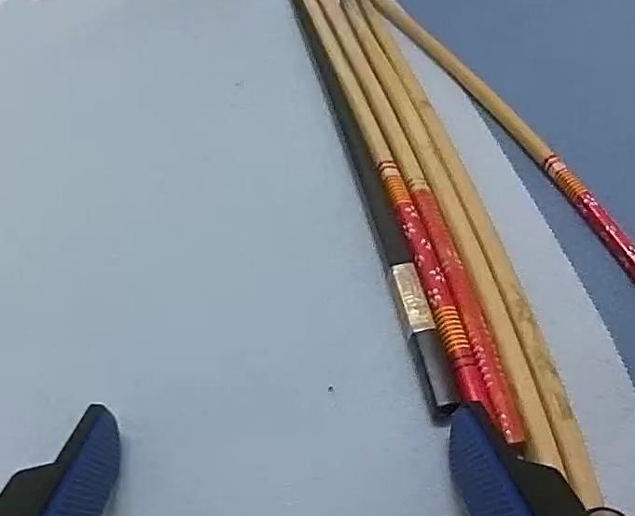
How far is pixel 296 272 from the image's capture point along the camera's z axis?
0.151 metres

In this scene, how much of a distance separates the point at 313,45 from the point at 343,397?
0.149 metres

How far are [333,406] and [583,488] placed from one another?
0.201 feet

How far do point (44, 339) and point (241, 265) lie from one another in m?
0.056

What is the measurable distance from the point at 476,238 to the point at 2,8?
0.260 meters

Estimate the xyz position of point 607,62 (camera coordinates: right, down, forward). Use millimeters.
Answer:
(139, -92, 237)

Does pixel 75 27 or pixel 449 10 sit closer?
pixel 75 27

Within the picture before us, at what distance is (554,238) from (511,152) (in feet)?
0.128

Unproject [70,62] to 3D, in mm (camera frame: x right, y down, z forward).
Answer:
(-102, -81, 212)

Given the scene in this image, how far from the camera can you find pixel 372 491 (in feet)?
0.379

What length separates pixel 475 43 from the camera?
9.23 inches

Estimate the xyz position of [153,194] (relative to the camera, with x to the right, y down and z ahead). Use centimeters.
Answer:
(-4.9, -1.9, 16.7)

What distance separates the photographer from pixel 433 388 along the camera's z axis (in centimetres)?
12.8

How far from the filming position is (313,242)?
6.23 inches

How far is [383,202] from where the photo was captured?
0.163 m

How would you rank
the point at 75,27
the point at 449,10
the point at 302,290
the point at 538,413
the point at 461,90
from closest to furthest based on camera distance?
1. the point at 538,413
2. the point at 302,290
3. the point at 461,90
4. the point at 75,27
5. the point at 449,10

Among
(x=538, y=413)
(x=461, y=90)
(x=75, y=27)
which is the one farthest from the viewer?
(x=75, y=27)

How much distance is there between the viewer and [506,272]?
0.485ft

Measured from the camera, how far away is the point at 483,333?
5.35 inches

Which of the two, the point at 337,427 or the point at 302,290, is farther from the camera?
the point at 302,290

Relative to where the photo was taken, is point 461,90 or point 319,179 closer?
point 319,179

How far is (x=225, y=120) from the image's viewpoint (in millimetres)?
190

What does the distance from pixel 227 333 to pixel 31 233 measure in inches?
2.75
